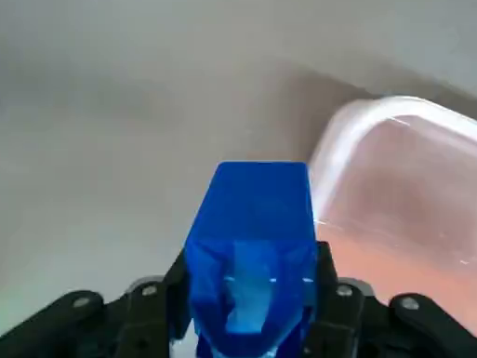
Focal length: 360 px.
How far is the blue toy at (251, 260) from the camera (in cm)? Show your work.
True size ≈ 4.2 cm
Endpoints: (186, 260), (315, 260)
Apparent size = 315 - 186 = 129 px
Distance from the camera = focal length × true size / apparent size = 360 × 4.2 / 129 = 11.7 cm
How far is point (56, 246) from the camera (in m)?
0.480
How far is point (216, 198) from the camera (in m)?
0.145
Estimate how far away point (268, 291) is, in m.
0.117
